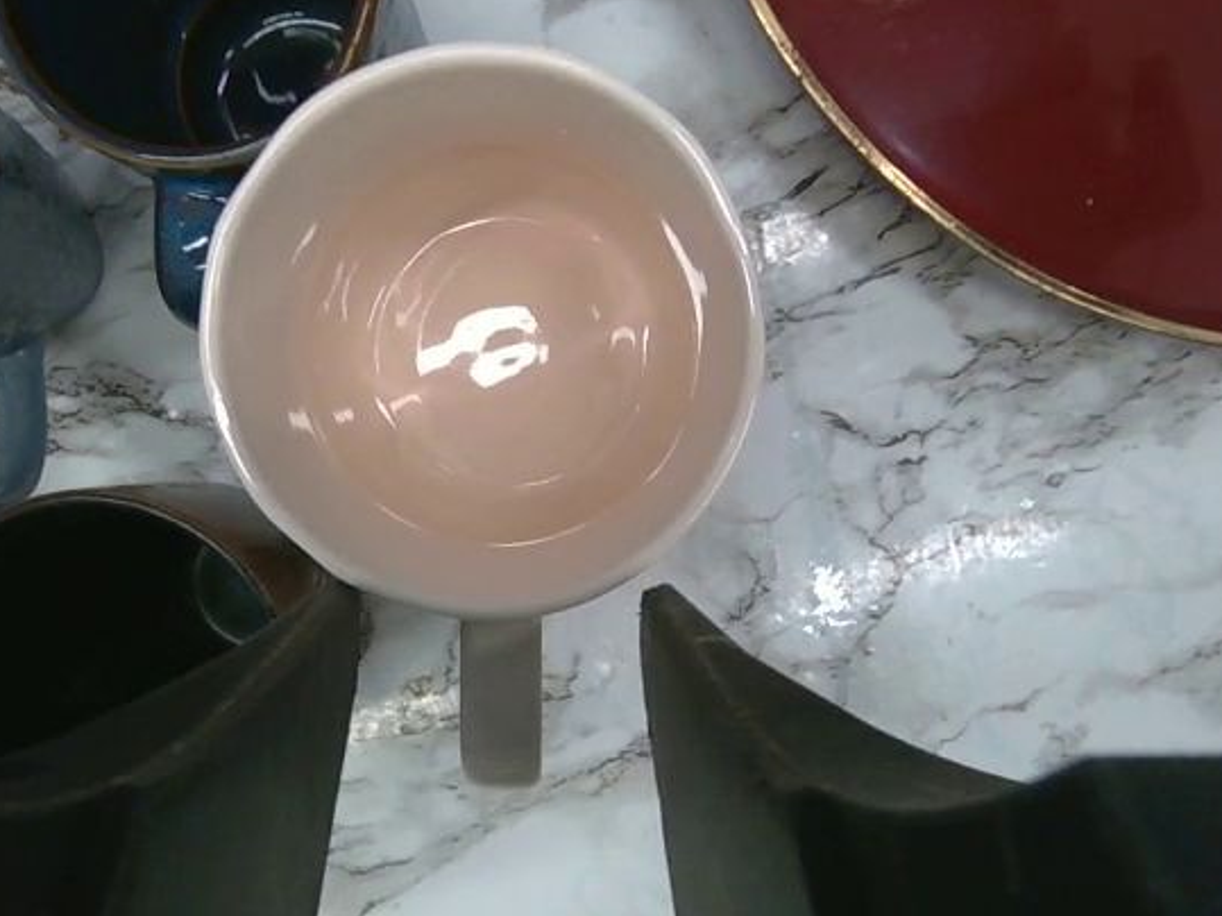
The vertical direction in the picture that takes the red plate at (1053, 94) to the cream mug is down.
Measured against the cream mug, the red plate at (1053, 94) falls to the right in the image.
